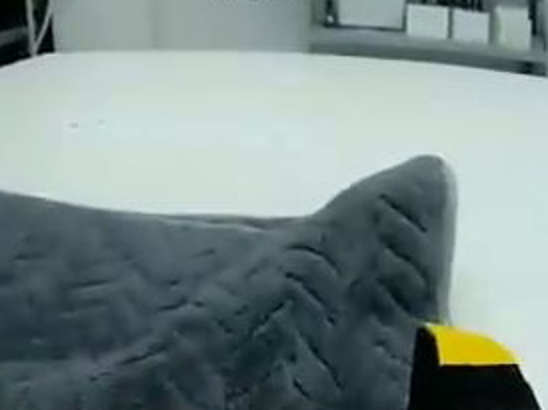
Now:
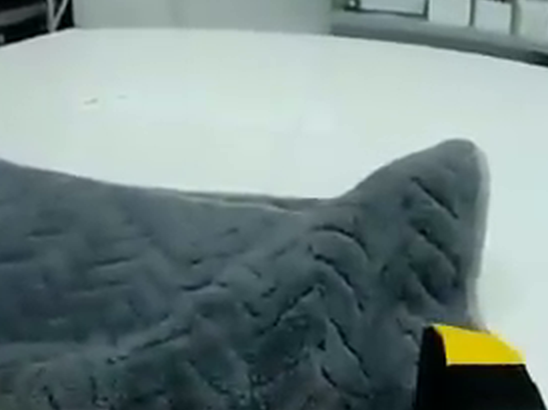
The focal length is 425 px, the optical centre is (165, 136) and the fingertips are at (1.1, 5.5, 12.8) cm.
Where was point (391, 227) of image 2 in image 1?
[359, 243]
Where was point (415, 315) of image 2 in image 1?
[386, 326]
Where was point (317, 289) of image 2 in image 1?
[287, 305]
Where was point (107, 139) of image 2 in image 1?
[87, 163]
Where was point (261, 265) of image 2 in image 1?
[235, 283]
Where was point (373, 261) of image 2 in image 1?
[343, 277]
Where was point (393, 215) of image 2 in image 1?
[361, 231]
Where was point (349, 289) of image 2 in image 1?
[318, 304]
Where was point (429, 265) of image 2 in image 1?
[397, 278]
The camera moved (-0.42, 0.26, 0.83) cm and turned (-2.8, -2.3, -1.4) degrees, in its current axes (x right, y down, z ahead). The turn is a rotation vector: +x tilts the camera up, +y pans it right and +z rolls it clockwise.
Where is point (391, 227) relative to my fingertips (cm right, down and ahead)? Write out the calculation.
Same point in image 1: (359, 243)
Lens distortion: too large to triangulate
Depth by eye ≈ 14.8 cm
Right of the camera ≈ 8.9 cm
Down from the camera ≈ 3.6 cm
Offset = (right, down, depth) − fingertips = (8.9, 3.6, 14.8) − (1.1, 5.5, 12.8) = (7.8, -1.9, 2.0) cm
If I closed now, would that point be between the fingertips? no
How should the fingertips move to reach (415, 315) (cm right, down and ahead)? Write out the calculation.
Same point in image 1: (386, 326)
Lens distortion: too large to triangulate
Depth by eye ≈ 13.7 cm
Right of the camera ≈ 9.9 cm
Down from the camera ≈ 7.1 cm
Offset = (right, down, depth) − fingertips = (9.9, 7.1, 13.7) − (1.1, 5.5, 12.8) = (8.8, 1.6, 0.9) cm
If I closed now, would that point be between the fingertips? no
